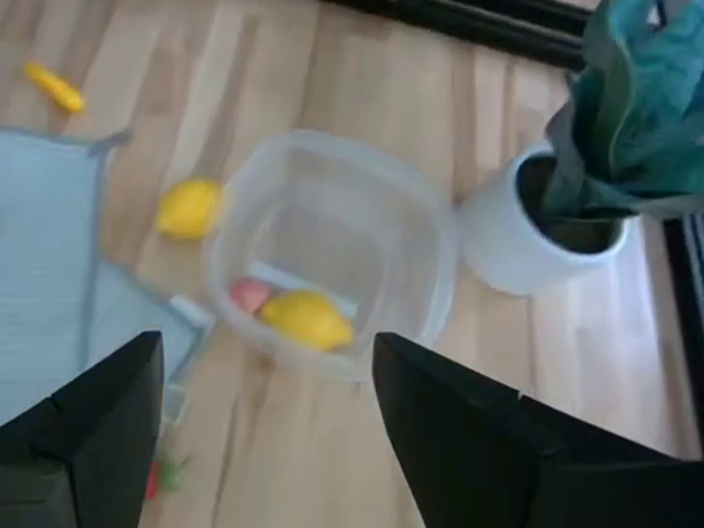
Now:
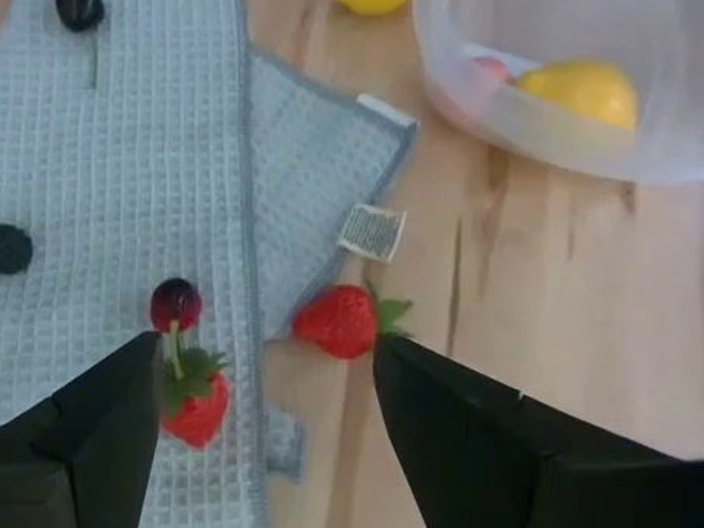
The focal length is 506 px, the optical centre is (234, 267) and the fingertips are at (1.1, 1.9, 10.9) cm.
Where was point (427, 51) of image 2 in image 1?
[213, 277]
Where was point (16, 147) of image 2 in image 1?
out of view
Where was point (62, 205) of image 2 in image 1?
out of view
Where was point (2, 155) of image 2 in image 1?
out of view
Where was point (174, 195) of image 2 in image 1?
[25, 369]
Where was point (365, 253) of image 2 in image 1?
[162, 419]
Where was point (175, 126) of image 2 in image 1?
[33, 314]
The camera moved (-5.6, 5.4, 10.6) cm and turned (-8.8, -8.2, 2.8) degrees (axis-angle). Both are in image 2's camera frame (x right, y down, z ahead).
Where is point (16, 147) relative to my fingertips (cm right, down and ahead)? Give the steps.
Same point in image 1: out of view, so can't triangulate
Depth by eye ≈ 24.4 cm
Right of the camera = (x - centre x) · depth / focal length = (16 - 234) · 24.4 / 506 = -10.5 cm
Down from the camera = (y - centre y) · depth / focal length = (147 - 267) · 24.4 / 506 = -5.8 cm
Offset = (right, down, depth) - fingertips = (-10.5, -5.8, 24.4) - (1.1, 1.9, 10.9) = (-11.6, -7.7, 13.5) cm
Between the fingers? no
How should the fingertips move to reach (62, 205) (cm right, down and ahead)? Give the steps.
Same point in image 1: out of view, so can't triangulate
Depth by eye ≈ 23.8 cm
Right of the camera = (x - centre x) · depth / focal length = (62 - 234) · 23.8 / 506 = -8.1 cm
Down from the camera = (y - centre y) · depth / focal length = (205 - 267) · 23.8 / 506 = -2.9 cm
Offset = (right, down, depth) - fingertips = (-8.1, -2.9, 23.8) - (1.1, 1.9, 10.9) = (-9.2, -4.8, 12.9) cm
Between the fingers? no
